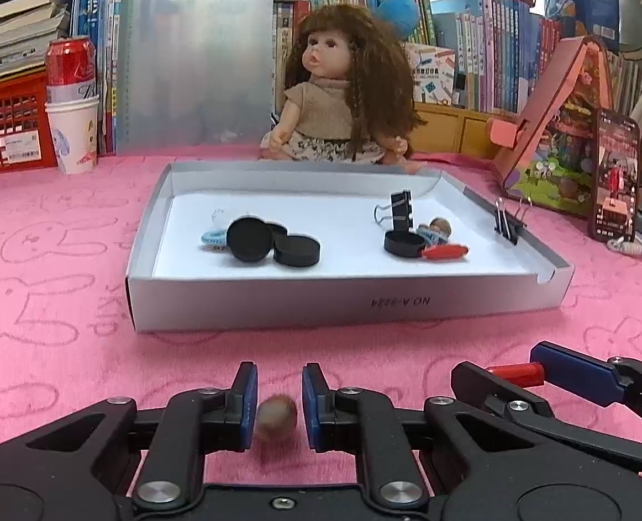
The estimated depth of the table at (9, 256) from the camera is 265 mm.
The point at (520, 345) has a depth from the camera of 240 mm.
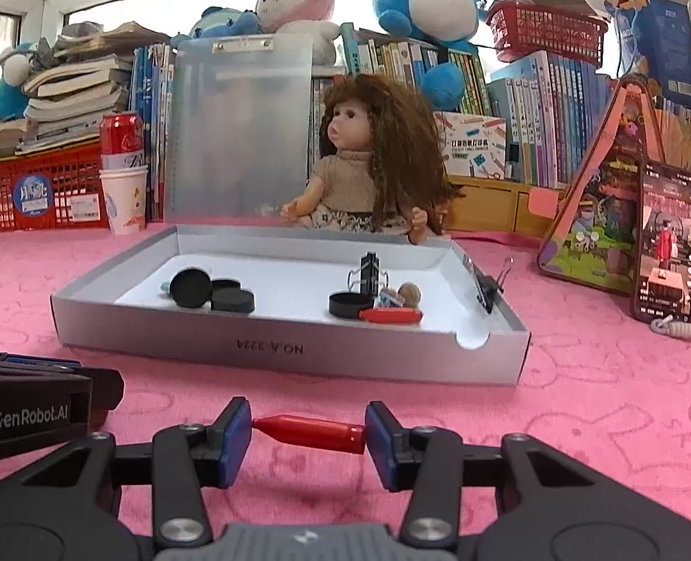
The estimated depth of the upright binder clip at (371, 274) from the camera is 352 mm.
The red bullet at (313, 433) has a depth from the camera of 129 mm.
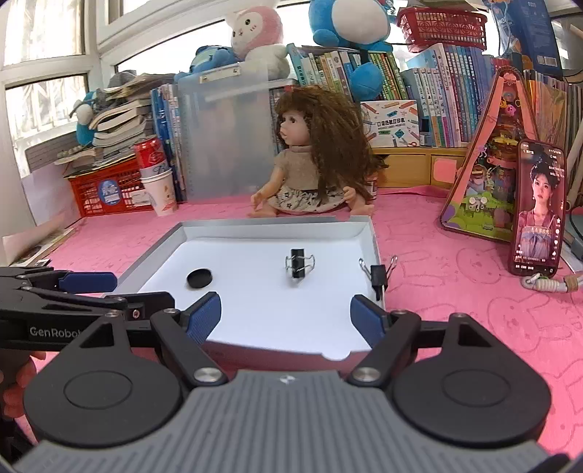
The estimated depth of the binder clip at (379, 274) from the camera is 248 mm.
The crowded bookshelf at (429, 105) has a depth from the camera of 457 mm.
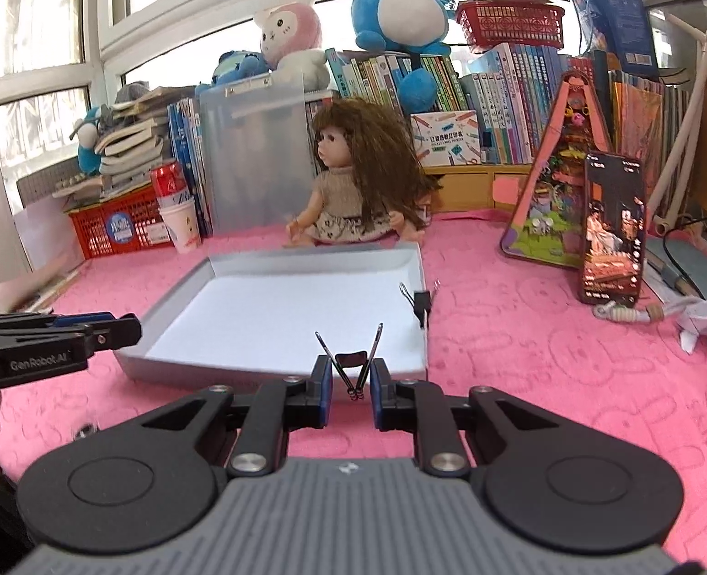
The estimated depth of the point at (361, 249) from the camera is 439 mm.
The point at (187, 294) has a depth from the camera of 419 mm.
